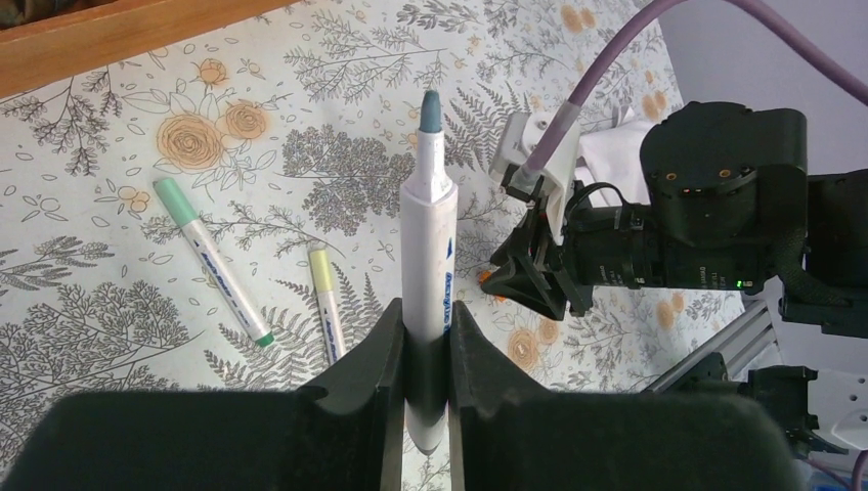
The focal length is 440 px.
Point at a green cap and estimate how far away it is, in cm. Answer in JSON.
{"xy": [167, 188], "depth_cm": 27.2}
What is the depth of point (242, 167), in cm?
30.7
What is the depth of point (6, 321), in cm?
22.7
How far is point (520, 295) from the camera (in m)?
0.366
